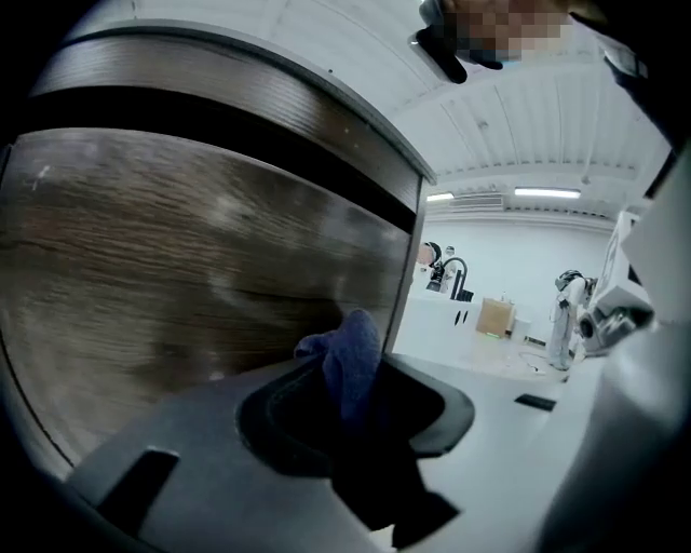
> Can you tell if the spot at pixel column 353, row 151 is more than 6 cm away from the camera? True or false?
True
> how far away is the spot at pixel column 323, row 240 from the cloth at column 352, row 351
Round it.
Roughly 7 cm
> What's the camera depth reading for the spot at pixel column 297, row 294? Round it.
Roughly 10 cm
